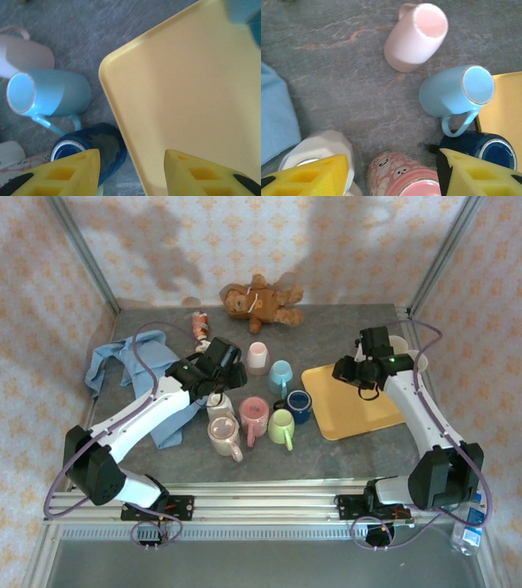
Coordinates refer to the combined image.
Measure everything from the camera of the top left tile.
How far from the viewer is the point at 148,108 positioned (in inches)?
10.10

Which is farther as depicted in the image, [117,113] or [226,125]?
[117,113]

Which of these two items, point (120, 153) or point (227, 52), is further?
point (120, 153)

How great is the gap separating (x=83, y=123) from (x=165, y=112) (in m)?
0.15

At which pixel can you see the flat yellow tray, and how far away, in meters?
(183, 90), 0.238 meters

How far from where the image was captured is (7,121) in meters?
0.37

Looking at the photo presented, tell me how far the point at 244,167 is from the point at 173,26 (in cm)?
22.2

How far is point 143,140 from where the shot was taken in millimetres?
259

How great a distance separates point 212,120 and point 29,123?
36.6 centimetres

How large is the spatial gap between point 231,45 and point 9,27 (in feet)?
1.24

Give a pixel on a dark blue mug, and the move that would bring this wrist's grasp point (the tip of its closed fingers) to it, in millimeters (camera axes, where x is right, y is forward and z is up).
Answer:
(107, 147), offset (-35, 131, -37)

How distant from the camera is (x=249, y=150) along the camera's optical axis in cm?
20.9

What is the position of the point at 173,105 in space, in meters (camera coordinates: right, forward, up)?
(0.063, 0.244, -0.013)

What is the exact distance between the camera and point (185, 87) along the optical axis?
0.779 ft

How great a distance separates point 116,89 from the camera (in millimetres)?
274

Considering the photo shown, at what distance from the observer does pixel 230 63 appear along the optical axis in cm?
21.7

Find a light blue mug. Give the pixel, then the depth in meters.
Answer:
(49, 96), 0.217 meters

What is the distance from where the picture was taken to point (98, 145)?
0.21m

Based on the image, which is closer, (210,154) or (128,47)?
(210,154)

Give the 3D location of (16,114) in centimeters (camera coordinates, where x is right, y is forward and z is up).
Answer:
(-26.5, 36.4, -4.1)
